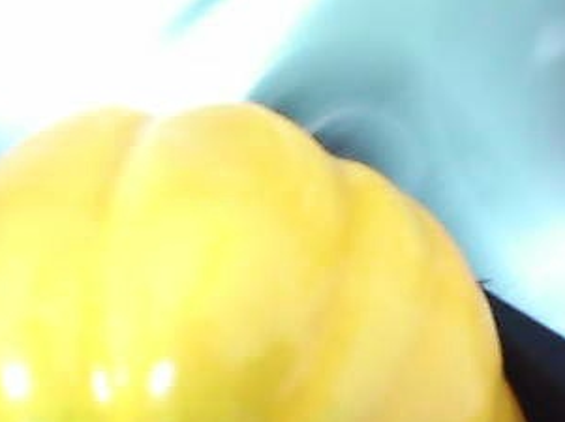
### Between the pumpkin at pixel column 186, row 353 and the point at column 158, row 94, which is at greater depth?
point at column 158, row 94

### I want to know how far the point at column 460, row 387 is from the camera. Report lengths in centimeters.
9.1

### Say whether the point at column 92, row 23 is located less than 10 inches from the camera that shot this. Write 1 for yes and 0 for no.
1

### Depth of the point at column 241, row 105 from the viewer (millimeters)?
106

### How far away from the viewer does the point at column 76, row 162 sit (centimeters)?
9.4

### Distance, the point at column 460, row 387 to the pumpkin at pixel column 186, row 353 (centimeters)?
2.9

